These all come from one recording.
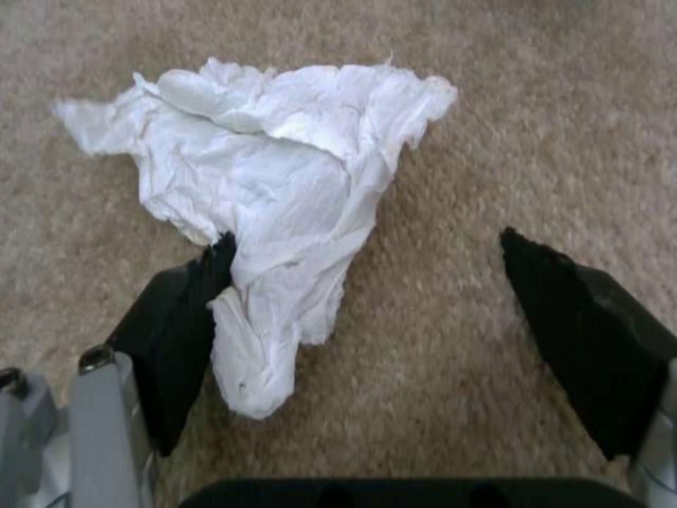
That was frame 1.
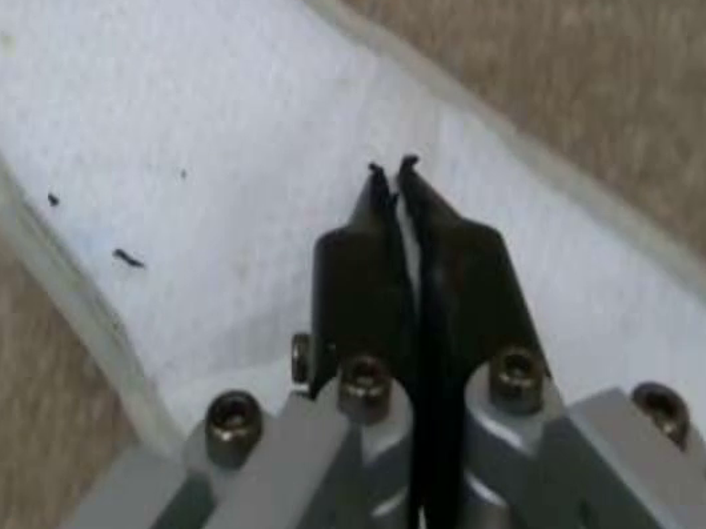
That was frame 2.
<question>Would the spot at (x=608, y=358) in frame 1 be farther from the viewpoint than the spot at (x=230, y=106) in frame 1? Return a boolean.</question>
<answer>False</answer>
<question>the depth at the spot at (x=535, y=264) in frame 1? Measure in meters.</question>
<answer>Close to 0.107m.</answer>
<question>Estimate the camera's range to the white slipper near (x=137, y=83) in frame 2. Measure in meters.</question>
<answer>The camera is 0.161m from the white slipper near (x=137, y=83) in frame 2.</answer>
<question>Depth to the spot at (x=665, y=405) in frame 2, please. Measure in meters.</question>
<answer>It's about 0.088m away.</answer>
